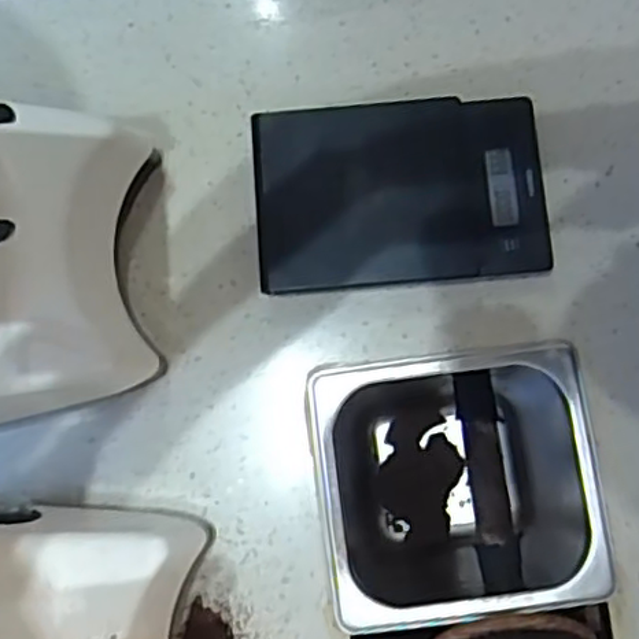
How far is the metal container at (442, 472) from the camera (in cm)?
58.0
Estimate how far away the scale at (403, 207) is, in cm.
53.4
